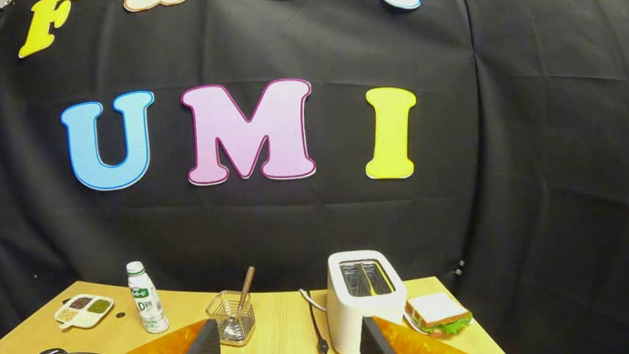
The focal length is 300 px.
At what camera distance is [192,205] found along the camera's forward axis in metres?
0.819

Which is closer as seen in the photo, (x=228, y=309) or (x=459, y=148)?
(x=228, y=309)

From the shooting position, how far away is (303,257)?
2.979 feet

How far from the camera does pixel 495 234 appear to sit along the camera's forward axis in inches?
35.35

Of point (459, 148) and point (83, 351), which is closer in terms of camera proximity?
point (83, 351)

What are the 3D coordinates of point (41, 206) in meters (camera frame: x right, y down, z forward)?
(-0.862, 0.088, 0.620)

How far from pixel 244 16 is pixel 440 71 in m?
0.693

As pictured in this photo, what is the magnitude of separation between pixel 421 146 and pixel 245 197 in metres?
0.604

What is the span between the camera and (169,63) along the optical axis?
749 mm

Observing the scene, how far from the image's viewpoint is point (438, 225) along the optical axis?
0.985 meters

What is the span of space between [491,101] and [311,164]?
0.725 m

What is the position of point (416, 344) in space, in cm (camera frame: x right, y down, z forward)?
(4.6, 7.9, 10.0)

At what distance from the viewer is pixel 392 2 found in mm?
864

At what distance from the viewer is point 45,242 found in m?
0.647

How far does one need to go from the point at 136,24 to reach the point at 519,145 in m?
1.350

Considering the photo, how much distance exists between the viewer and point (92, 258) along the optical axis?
28.73 inches

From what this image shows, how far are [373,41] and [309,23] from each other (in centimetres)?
22.1

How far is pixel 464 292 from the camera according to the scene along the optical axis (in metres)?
0.981

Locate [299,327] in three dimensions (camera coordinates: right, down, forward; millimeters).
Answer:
(-27, 392, 593)

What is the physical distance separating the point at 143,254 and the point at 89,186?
0.312 metres

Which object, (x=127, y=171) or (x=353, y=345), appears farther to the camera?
(x=127, y=171)
